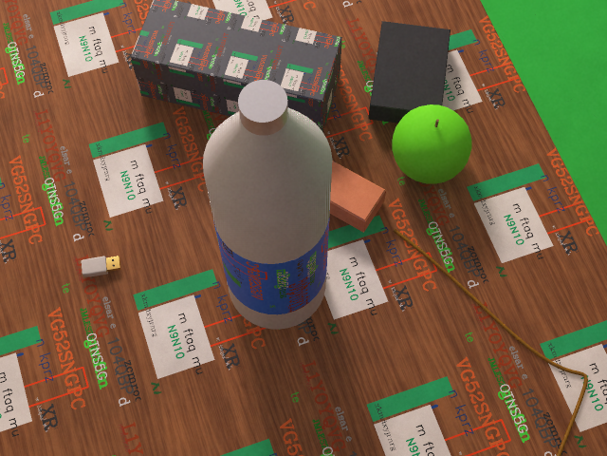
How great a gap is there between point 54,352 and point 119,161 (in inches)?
7.59

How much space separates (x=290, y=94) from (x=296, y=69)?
2.6cm

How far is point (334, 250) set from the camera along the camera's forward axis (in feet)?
2.90

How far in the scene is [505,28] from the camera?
191.4 cm

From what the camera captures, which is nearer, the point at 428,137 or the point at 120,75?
the point at 428,137

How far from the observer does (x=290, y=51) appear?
0.89m

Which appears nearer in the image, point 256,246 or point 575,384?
point 256,246

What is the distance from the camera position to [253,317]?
838 millimetres

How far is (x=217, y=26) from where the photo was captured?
0.90 metres

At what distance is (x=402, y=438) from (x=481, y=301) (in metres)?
0.14

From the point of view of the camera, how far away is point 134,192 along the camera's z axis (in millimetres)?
907

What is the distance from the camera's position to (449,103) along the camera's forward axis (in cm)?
94.6

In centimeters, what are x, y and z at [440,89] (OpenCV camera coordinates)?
(13.0, -13.1, 92.0)

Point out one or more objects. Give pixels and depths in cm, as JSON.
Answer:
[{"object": "USB stick", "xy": [100, 266], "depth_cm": 86.9}]

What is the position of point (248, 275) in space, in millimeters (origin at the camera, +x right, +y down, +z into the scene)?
(-43, 36, 743)

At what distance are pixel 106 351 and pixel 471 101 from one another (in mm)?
420

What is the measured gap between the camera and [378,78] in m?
0.93

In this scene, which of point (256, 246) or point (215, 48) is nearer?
point (256, 246)
